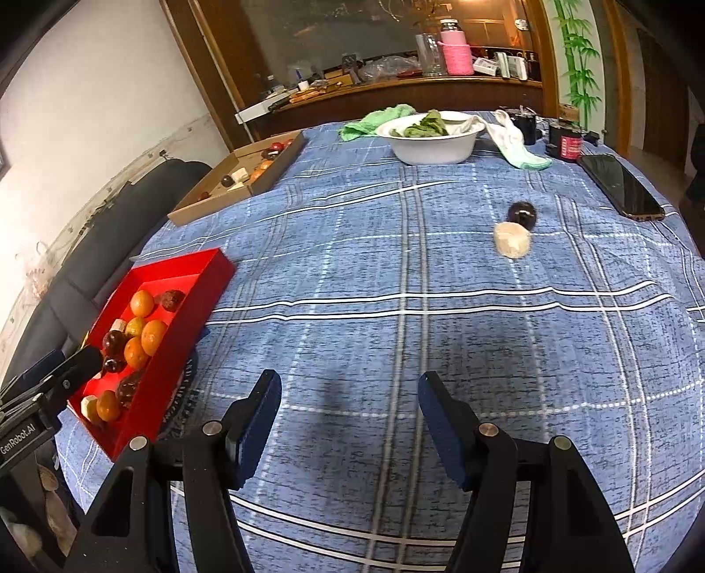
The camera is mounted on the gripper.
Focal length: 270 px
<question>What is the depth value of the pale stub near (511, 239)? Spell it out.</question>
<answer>one hundred seventy-five millimetres</answer>
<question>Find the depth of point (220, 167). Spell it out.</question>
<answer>five hundred forty-four millimetres</answer>
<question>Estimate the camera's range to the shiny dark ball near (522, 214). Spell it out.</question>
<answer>one hundred eighty-eight millimetres</answer>
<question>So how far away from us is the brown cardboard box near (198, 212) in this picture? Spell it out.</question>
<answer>three hundred ninety-seven millimetres</answer>
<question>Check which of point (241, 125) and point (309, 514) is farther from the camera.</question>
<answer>point (241, 125)</answer>
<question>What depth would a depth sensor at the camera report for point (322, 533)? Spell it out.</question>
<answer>one hundred three millimetres</answer>
